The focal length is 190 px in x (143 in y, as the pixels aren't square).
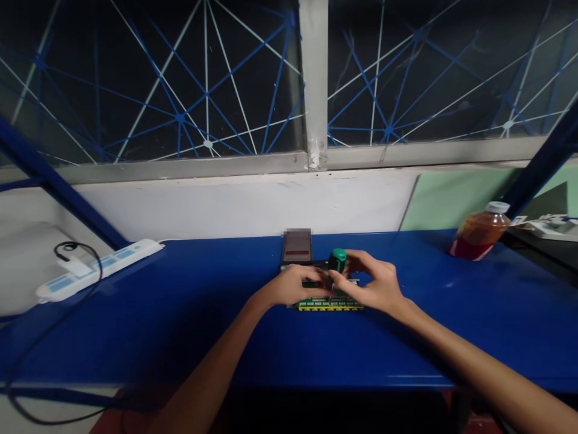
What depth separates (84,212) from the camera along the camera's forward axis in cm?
59.1

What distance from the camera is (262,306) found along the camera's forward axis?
0.280 m

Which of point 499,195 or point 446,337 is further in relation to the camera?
point 499,195

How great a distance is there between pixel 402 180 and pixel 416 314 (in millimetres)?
374

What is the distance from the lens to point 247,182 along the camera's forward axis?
1.584 feet

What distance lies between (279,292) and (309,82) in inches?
20.67

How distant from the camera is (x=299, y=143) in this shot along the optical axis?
18.78 inches

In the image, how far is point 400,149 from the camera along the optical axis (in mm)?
494

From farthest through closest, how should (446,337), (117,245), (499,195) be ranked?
(117,245)
(499,195)
(446,337)

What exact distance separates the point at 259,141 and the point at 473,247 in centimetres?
59.9

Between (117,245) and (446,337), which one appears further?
(117,245)

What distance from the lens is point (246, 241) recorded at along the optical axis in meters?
0.577

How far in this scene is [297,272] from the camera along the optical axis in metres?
0.302

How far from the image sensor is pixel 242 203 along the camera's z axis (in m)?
0.528

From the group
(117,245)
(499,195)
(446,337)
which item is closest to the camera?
(446,337)

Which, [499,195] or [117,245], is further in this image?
[117,245]

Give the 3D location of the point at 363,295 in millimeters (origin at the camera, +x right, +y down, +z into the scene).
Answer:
(97, 134, 240)

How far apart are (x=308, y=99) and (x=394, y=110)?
0.223 m

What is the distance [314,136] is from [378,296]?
0.450 m

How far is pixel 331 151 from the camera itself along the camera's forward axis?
51.9cm

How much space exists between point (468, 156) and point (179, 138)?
2.597 feet

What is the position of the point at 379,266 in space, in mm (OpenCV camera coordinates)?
(120, 86, 242)

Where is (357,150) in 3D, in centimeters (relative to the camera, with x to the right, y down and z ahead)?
(19.5, -24.6, 50.8)
